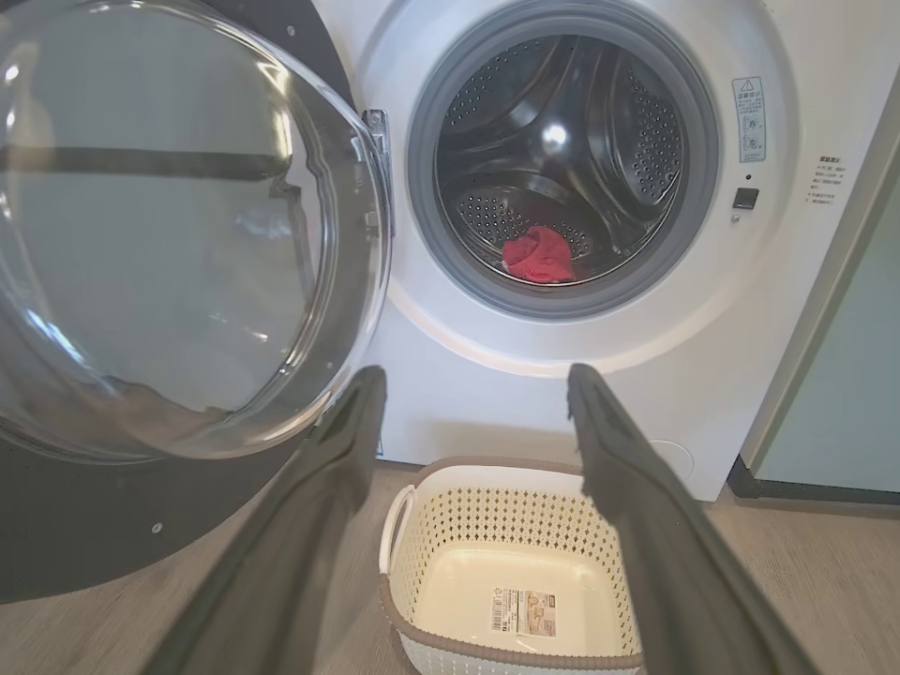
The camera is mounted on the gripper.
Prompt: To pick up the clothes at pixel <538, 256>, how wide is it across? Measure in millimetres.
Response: 80 mm

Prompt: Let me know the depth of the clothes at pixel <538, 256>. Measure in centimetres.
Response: 55.8 cm

